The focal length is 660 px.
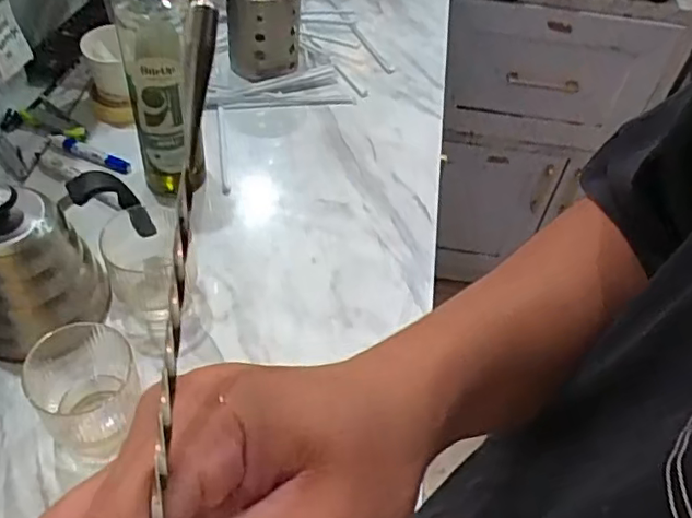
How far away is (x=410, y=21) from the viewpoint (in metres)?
1.053

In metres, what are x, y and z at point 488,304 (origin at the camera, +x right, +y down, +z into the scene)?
(0.059, 0.019, 0.279)

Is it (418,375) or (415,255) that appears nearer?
(418,375)

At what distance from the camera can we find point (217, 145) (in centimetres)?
82.8

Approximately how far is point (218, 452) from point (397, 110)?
76.7 centimetres

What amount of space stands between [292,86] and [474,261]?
2.846 feet

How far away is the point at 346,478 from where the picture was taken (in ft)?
0.616

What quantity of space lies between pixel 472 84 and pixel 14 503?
3.344 feet

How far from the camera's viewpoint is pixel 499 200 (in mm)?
1519

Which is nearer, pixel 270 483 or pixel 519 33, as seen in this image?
pixel 270 483

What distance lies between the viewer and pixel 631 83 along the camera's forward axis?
1.252 m

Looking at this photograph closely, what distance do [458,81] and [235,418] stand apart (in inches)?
45.17

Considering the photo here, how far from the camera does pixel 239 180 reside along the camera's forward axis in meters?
0.795

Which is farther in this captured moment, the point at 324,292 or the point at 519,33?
the point at 519,33

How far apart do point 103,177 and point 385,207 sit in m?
0.322

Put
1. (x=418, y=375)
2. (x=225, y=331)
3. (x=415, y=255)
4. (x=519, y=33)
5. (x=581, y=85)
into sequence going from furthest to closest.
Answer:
(x=581, y=85), (x=519, y=33), (x=415, y=255), (x=225, y=331), (x=418, y=375)

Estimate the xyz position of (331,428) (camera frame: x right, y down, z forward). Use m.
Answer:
(-0.004, 0.049, 0.193)

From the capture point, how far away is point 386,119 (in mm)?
882

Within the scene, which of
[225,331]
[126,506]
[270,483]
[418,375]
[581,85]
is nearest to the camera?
[126,506]

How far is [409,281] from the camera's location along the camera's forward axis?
717mm

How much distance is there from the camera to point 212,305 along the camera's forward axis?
0.677m

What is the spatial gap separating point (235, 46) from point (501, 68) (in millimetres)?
562

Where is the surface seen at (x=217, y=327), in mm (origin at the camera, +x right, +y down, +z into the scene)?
(-130, 69, 665)
